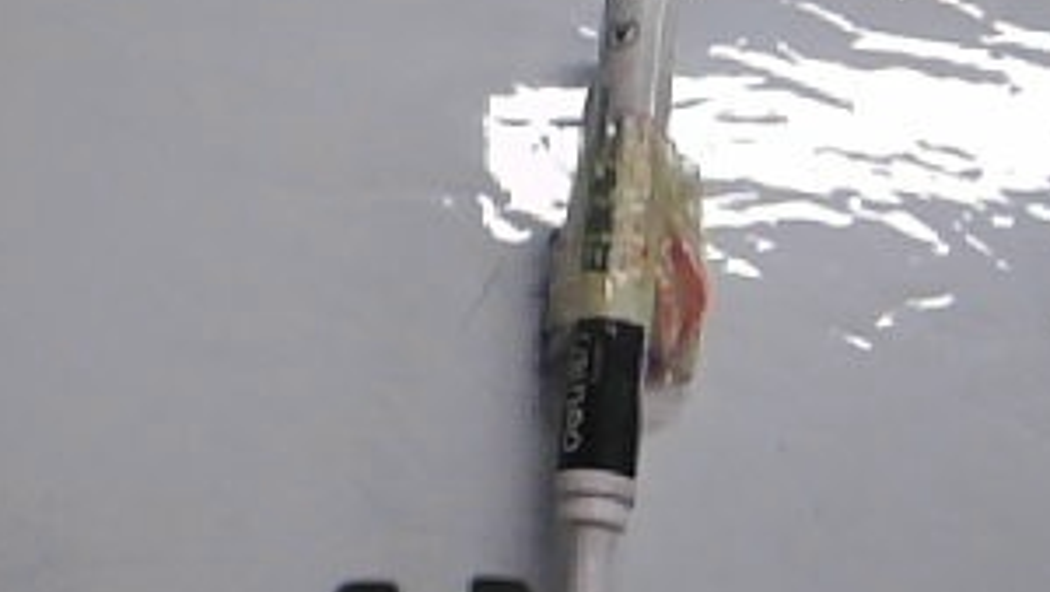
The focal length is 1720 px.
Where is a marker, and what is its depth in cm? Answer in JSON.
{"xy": [603, 292], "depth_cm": 31.0}
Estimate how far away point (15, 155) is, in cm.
34.8
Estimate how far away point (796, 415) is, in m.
0.327
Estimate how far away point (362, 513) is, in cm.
31.7
